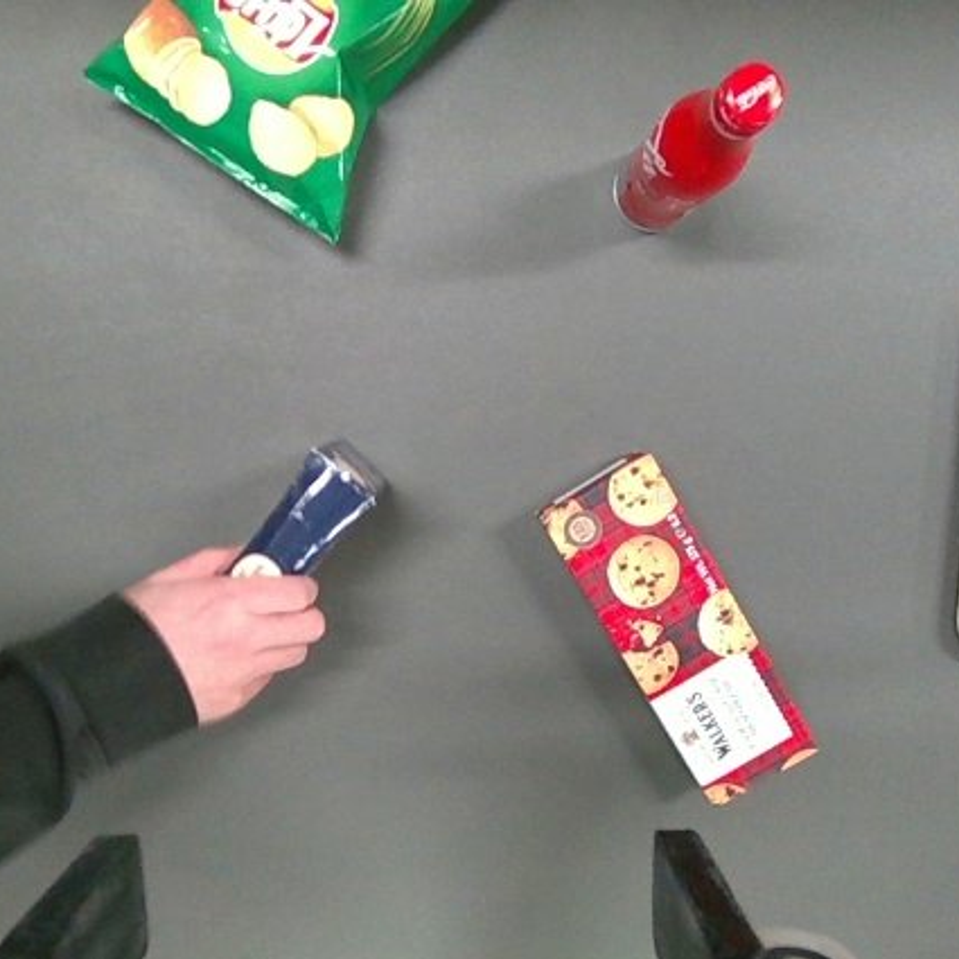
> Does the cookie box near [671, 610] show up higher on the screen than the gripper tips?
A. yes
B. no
A.
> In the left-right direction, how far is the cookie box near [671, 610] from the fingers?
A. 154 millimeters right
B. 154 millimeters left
A.
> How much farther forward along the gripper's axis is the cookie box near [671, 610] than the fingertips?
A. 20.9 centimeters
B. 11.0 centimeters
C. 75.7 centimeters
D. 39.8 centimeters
D.
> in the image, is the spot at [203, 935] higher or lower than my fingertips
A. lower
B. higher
A.
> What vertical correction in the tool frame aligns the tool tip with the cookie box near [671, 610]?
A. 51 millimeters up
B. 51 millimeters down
B.
